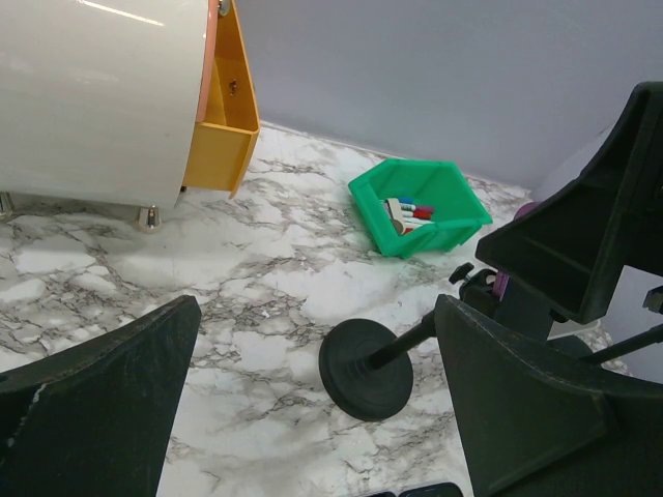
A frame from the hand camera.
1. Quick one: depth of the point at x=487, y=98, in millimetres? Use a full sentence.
Looking through the camera, the point at x=487, y=98 is about 669 millimetres away.
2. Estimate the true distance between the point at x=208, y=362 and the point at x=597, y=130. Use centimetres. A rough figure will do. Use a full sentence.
The segment joining the point at x=208, y=362 and the point at x=597, y=130 has a length of 84 centimetres.
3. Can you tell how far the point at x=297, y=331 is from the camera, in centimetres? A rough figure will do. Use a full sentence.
The point at x=297, y=331 sits 44 centimetres from the camera.
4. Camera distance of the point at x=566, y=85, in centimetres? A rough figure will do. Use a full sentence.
The estimated depth of the point at x=566, y=85 from the camera is 68 centimetres.
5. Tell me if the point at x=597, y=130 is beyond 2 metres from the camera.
no
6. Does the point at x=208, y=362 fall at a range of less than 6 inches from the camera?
no
